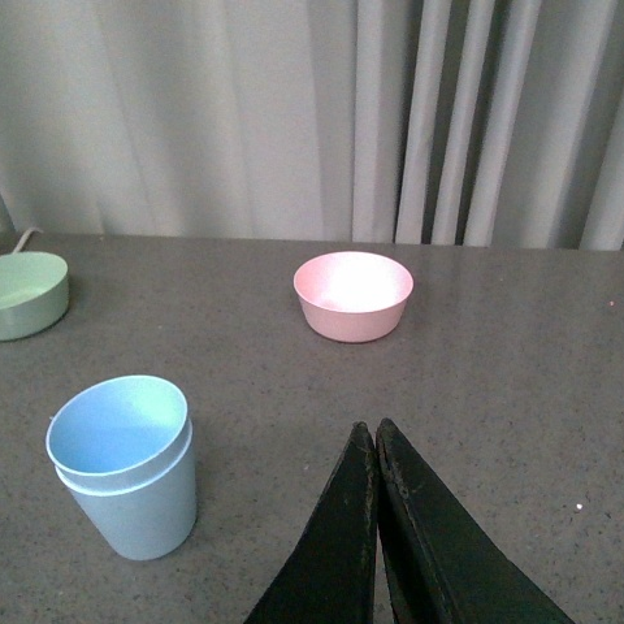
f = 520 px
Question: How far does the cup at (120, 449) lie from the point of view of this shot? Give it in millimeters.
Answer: 343 millimeters

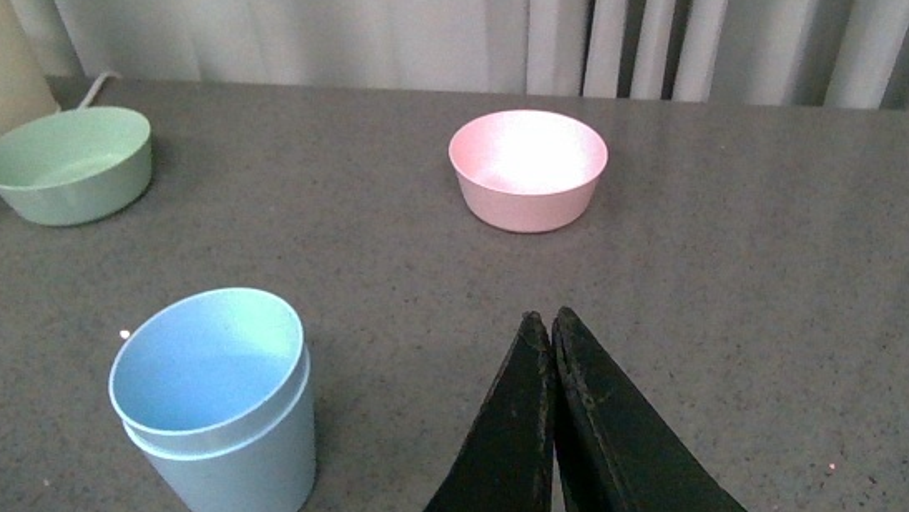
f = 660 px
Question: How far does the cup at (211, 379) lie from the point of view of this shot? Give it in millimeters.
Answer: 322 millimeters

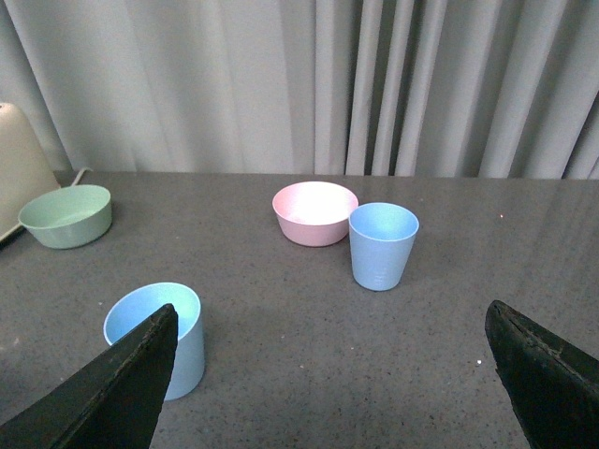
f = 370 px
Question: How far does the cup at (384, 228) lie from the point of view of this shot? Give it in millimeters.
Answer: 453 millimeters

